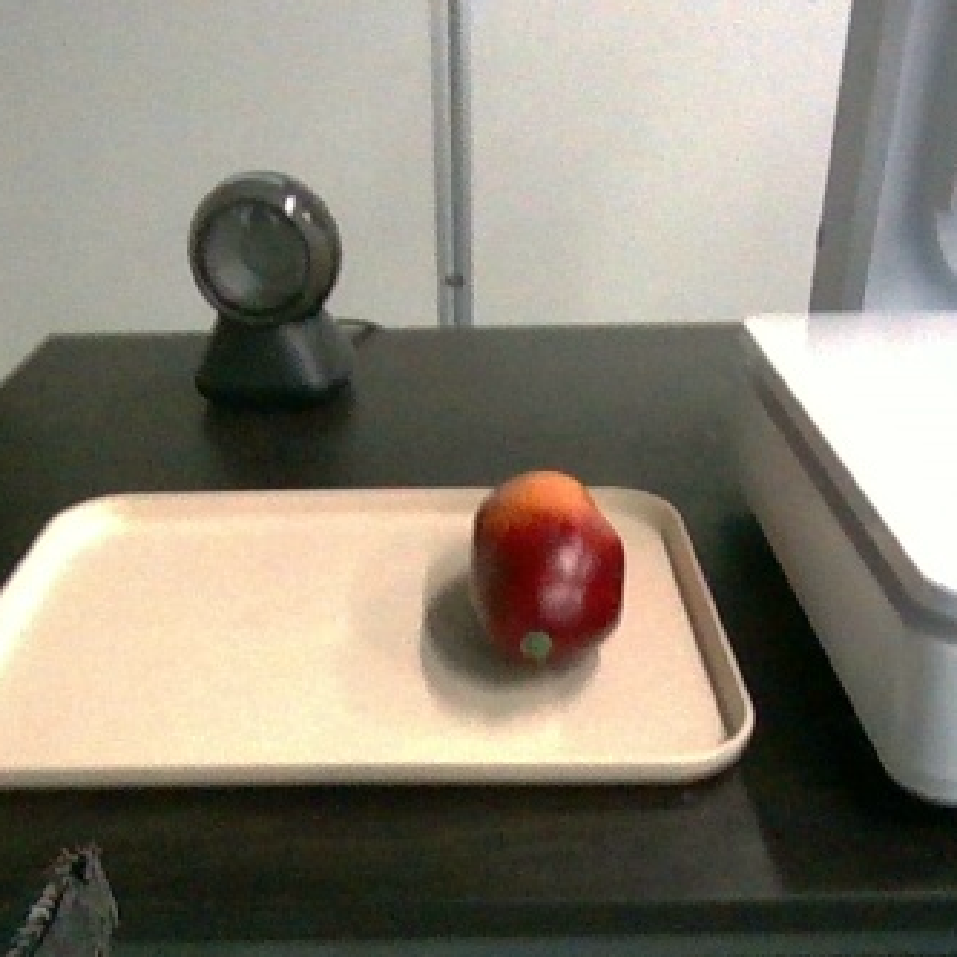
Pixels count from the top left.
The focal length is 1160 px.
Q1. The tray located at (211, 642) is to the right of the end effector, true?
A1. No

Q2. How much farther forward along the tool axis is the tray located at (211, 642) than the fingertips?
A2. About 335 mm

Q3. how far do I still have to push forward to be even with the mango located at (547, 567)
A3. About 302 mm

